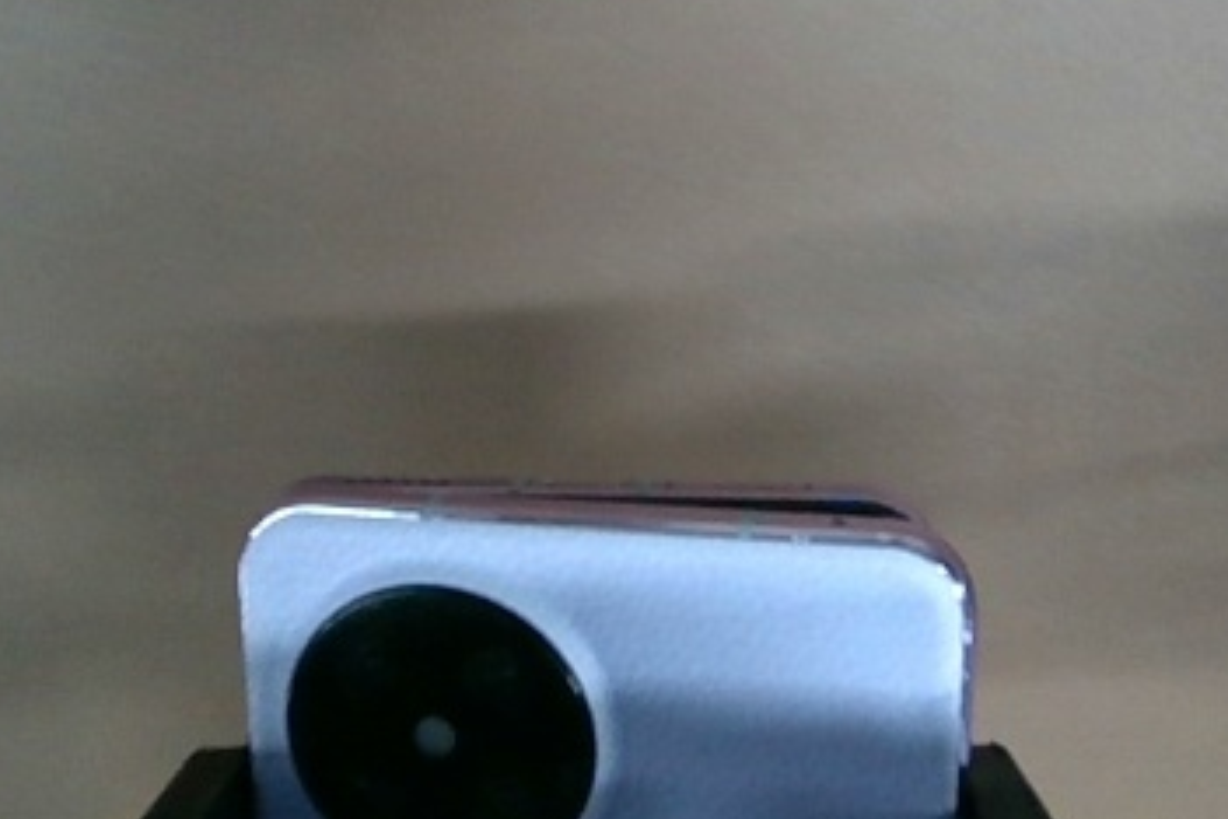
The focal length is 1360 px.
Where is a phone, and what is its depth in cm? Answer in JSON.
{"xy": [610, 754], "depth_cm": 13.1}
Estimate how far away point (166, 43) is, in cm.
20.2
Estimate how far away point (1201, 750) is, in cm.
25.3
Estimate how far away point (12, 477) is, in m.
0.224
